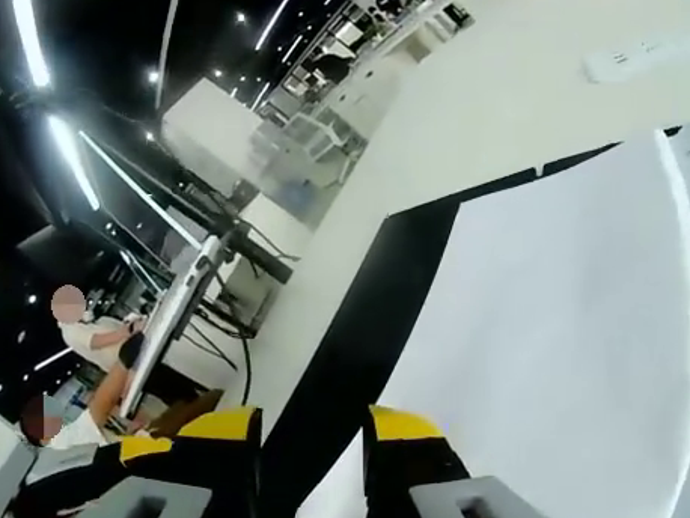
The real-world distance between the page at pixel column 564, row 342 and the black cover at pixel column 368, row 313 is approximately 17 cm.
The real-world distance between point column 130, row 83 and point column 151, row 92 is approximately 44 cm.
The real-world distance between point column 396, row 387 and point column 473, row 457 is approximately 8 cm.
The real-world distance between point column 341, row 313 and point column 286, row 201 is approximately 378 cm.
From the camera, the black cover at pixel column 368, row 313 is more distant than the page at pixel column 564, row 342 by 15 cm.
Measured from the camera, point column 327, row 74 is 397 cm away.
